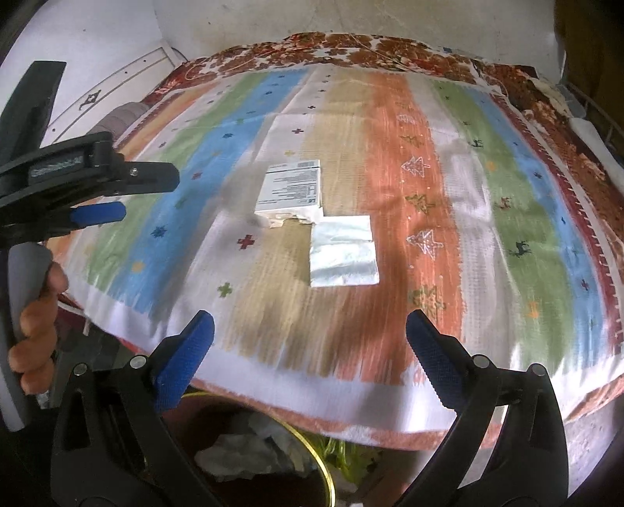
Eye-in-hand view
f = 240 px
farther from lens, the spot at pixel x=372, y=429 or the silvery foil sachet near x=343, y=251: The silvery foil sachet near x=343, y=251.
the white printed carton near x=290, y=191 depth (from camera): 0.26 m.
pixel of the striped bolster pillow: Not in view.
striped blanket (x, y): x=429, y=273
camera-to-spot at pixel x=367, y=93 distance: 0.46 m.
